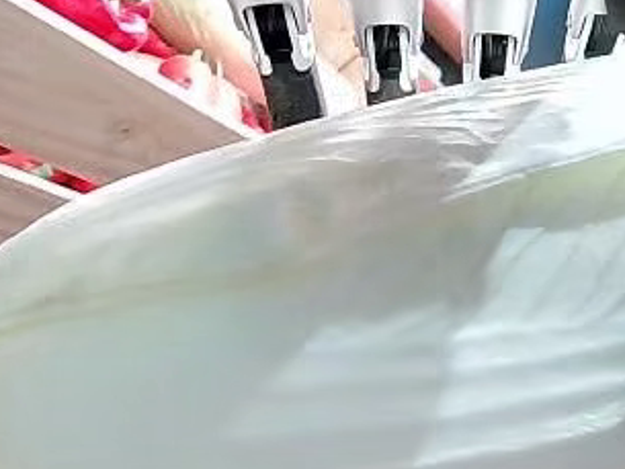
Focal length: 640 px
Taking depth into account, the point at [355, 283] and the point at [511, 117] are 0.042 m apart.
Along the camera's viewing axis, the point at [11, 459] is 0.118 m out.
The point at [169, 240] is at a depth of 0.119 m.
The direct distance between the point at [259, 211] and the point at [11, 459] works out to 0.056 m.
From the look of it, the point at [259, 211] is 0.116 m from the camera.
The segment joining the point at [621, 160] and the point at [257, 216] has a length of 0.064 m.
The range from the camera to the point at [257, 216] is 0.116 m.
